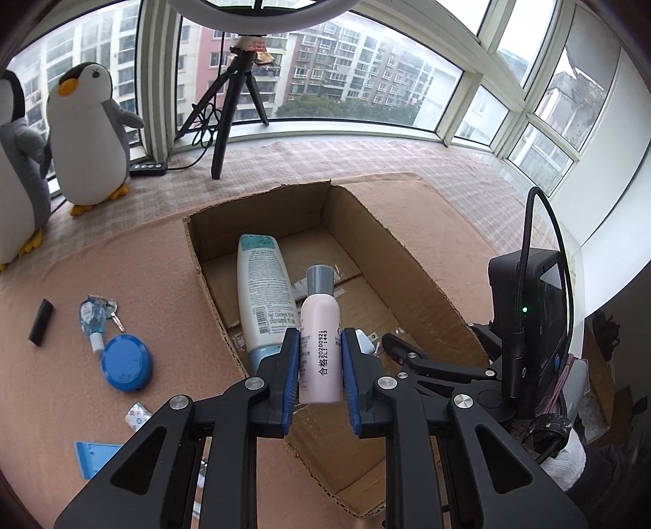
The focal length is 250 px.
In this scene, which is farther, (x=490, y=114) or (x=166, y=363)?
(x=490, y=114)

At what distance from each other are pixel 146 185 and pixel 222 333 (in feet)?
0.97

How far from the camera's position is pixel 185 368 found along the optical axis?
0.561ft

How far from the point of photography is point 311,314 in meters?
0.12

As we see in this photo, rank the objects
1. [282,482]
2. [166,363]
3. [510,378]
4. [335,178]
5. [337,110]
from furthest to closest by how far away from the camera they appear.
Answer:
1. [337,110]
2. [335,178]
3. [166,363]
4. [282,482]
5. [510,378]

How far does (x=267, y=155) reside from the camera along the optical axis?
0.40 metres

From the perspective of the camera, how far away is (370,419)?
0.218ft

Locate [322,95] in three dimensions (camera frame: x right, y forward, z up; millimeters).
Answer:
(4, 456, 389)

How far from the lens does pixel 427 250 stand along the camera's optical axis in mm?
329

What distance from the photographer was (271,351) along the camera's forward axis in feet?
0.55

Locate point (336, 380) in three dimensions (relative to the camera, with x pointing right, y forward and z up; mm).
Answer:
(7, 108, -51)

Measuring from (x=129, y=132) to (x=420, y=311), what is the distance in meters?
0.50

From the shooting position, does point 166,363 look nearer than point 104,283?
Yes

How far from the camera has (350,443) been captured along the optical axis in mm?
160

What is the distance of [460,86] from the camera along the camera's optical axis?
1.903ft

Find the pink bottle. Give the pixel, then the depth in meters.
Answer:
[320, 350], 0.113 meters

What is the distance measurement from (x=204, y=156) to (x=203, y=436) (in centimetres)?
41.2

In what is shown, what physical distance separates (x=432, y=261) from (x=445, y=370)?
20.2 cm
